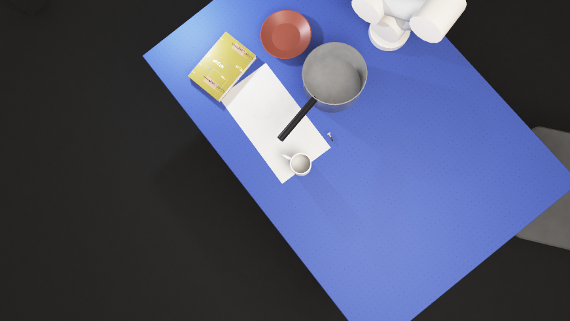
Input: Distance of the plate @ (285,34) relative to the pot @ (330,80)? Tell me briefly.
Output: Roughly 0.23 m.
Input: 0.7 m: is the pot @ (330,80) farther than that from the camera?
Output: yes
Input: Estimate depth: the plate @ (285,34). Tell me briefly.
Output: Roughly 1.34 m from the viewpoint.
